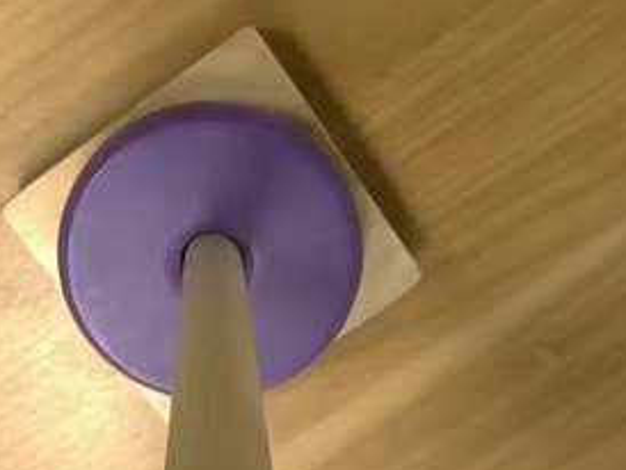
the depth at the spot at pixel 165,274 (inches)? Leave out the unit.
8.6
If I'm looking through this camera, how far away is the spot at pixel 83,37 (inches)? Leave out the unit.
9.6
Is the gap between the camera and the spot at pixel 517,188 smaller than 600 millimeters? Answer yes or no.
Yes
